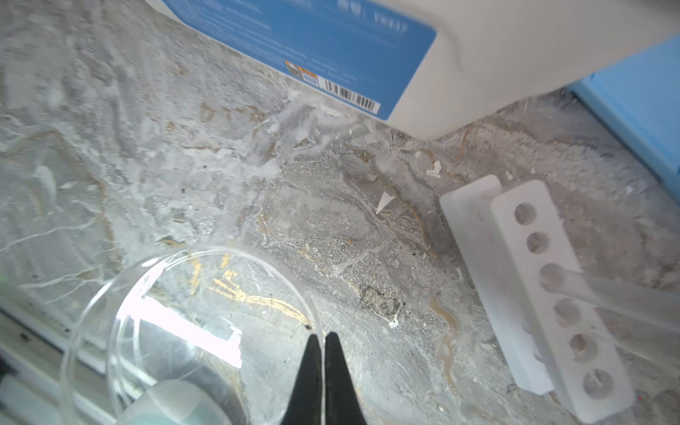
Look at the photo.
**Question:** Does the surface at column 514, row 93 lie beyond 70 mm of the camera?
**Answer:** yes

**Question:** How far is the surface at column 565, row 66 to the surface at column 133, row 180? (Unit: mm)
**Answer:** 279

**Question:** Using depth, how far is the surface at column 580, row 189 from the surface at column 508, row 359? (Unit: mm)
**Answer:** 141

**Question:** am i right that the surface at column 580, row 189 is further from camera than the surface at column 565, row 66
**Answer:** yes

